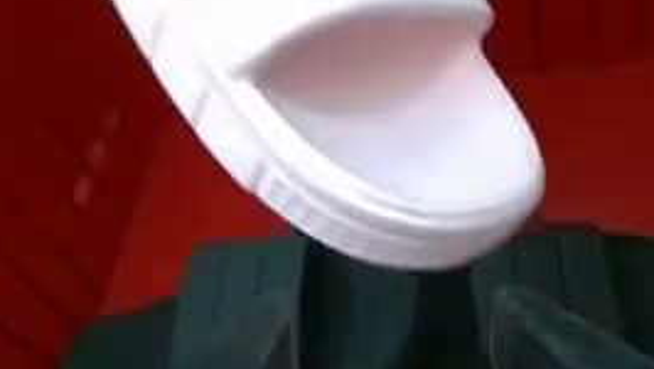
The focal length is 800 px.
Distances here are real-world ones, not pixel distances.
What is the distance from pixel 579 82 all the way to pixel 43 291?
1.181ft

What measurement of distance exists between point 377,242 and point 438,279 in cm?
21.3

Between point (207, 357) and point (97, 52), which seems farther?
point (97, 52)

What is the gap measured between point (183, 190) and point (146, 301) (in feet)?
0.29

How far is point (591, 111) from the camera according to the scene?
50.1cm

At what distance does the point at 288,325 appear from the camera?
9.6 cm

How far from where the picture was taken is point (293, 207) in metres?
0.18

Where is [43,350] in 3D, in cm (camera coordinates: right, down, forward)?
(-16.8, 9.8, 46.8)

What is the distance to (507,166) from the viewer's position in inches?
7.52

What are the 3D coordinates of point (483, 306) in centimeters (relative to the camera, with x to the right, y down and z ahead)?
(7.3, 5.7, 37.5)

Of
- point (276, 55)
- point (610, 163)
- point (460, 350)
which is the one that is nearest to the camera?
point (276, 55)

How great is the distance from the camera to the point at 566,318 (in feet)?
0.31

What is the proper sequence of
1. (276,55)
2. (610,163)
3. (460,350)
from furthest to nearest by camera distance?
(610,163) > (460,350) > (276,55)

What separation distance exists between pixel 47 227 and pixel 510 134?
35.6cm

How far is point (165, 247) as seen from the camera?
0.54 meters

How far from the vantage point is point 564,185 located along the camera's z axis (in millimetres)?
476

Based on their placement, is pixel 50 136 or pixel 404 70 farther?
pixel 50 136

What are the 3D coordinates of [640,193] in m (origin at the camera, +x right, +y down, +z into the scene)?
(0.179, 0.005, 0.456)

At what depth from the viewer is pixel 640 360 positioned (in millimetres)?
81

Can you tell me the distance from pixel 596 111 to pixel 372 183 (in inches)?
14.33

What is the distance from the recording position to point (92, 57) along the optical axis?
0.53 m

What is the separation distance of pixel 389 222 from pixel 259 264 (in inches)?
9.10

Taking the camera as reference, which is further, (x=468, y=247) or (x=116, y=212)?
(x=116, y=212)
